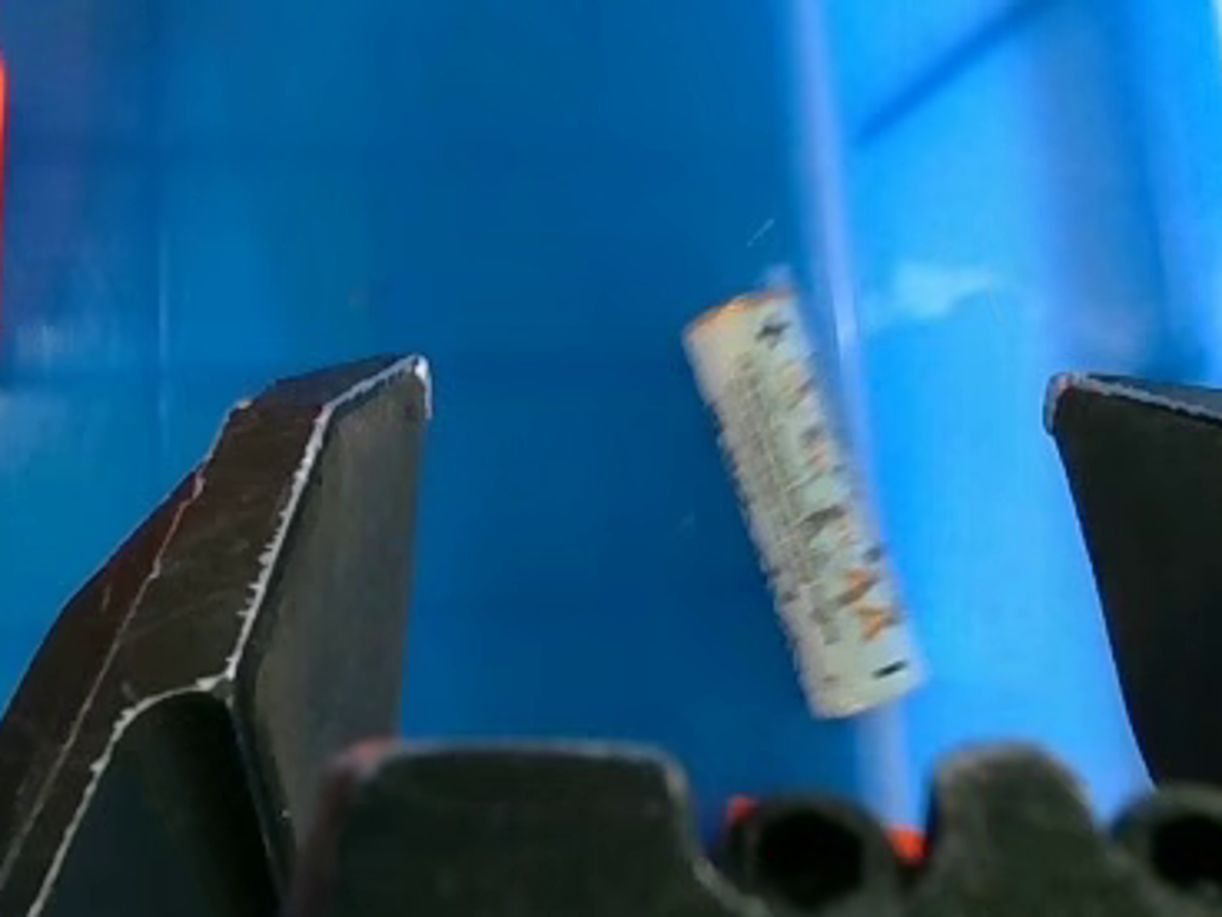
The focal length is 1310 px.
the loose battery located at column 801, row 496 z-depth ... 15 cm
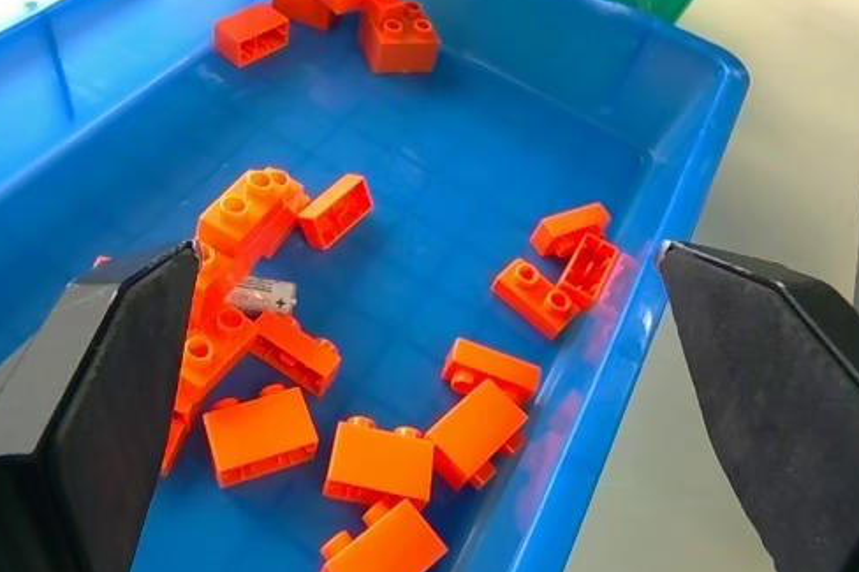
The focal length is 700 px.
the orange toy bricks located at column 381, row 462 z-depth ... 19 cm
